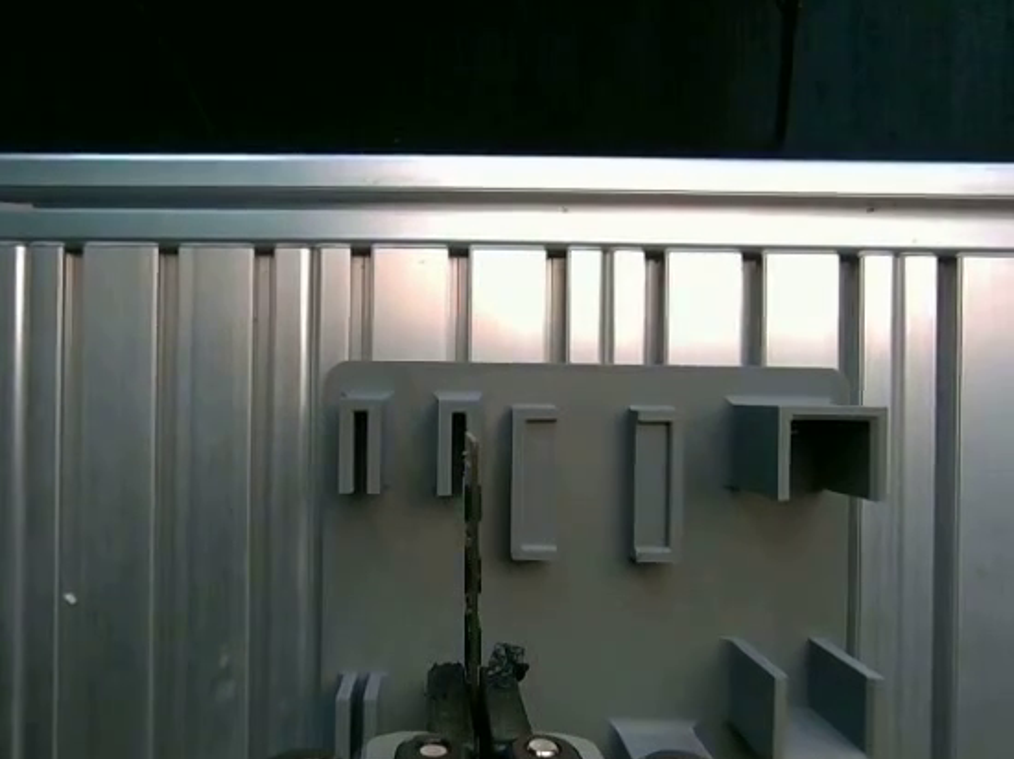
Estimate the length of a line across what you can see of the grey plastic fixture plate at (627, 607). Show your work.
Real size ~ 20.8 cm
Opposite edges: (322, 551), (848, 562)
Size in pixels = sqrt((848 - 322)**2 + (562 - 551)**2) = 526 px
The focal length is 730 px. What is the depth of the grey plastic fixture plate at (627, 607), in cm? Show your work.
Depth = focal length * real size / size in pixels = 730 * 20.8 / 526 = 28.9 cm
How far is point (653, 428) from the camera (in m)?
0.28
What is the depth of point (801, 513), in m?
0.29
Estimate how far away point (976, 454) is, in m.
0.29
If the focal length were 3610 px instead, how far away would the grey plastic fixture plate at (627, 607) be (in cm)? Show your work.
Depth = focal length * real size / size in pixels = 3610 * 20.8 / 526 = 142.8 cm
